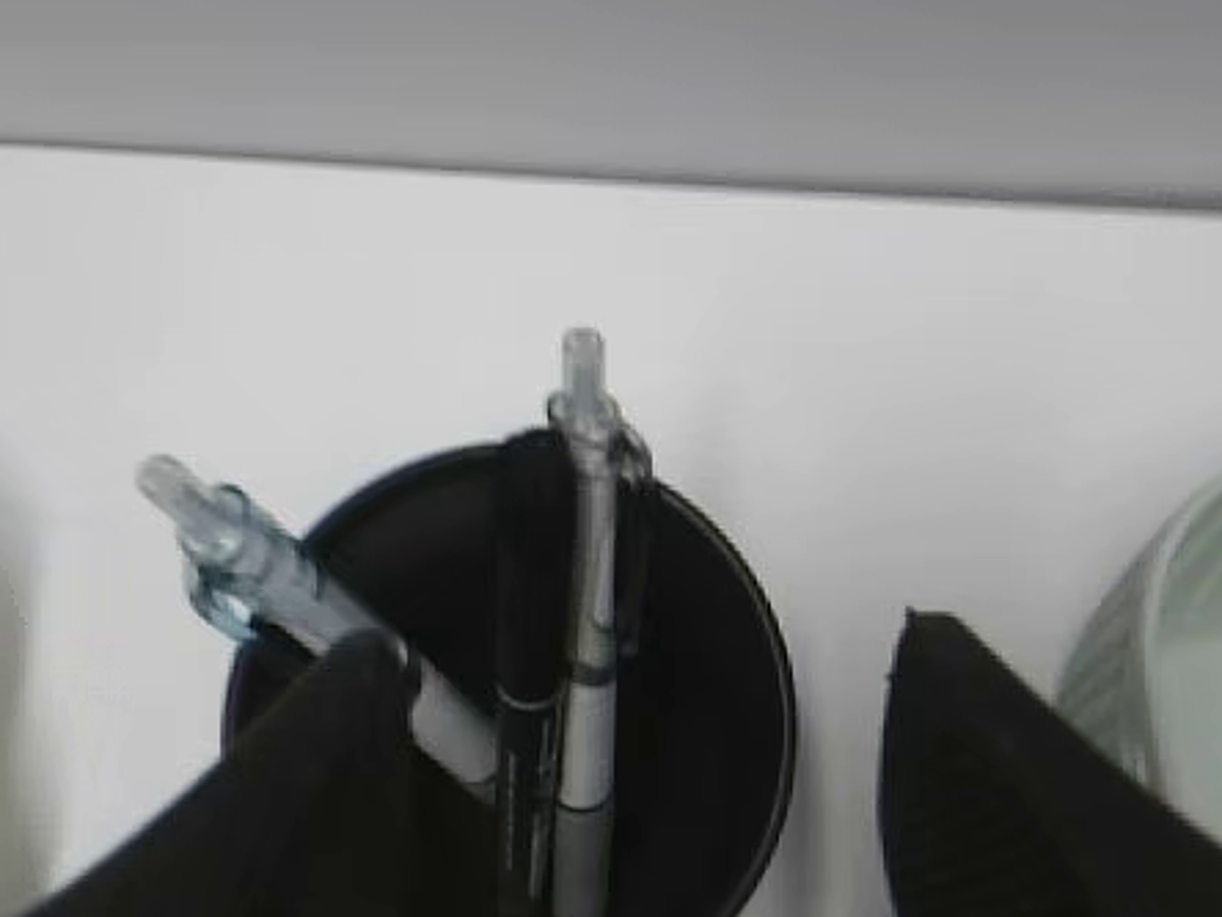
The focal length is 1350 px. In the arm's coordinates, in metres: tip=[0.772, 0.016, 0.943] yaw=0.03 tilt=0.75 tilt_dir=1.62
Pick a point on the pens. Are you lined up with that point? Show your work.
Pens: pixel (579, 637)
Going straight down, the gripper lands at: (658, 808)
Gap right in the picture: about -0.011 m
Gap up in the picture: about 0.023 m
Picture right, in the arm's axes = (cos(yaw), sin(yaw)) = (cos(0.03), sin(0.03)) = (1.000, 0.030)
Picture up, in the arm's axes = (-sin(yaw), cos(yaw)) = (-0.030, 1.000)
Move = gap right * picture right + gap up * picture up = -0.011 * (1.000, 0.030) + 0.023 * (-0.030, 1.000) = (-0.012, 0.023) m
New position = tip + move = (0.772, 0.016) + (-0.012, 0.023) = (0.760, 0.039) m
Length of the move = sqrt((-0.012)^2 + 0.023^2) = 0.026 m
Lined up (within 0.02 m)? 0.026 >= 0.02, so no
